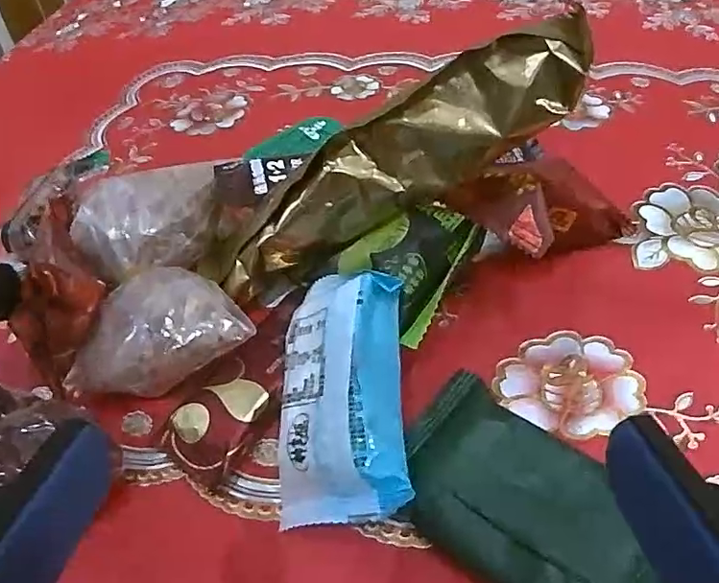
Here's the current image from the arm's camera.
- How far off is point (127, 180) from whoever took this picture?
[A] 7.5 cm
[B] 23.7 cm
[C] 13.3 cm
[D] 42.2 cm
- B
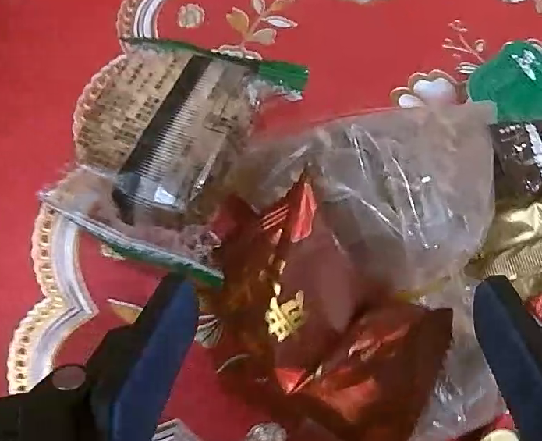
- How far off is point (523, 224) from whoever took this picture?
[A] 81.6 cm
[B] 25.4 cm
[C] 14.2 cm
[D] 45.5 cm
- C
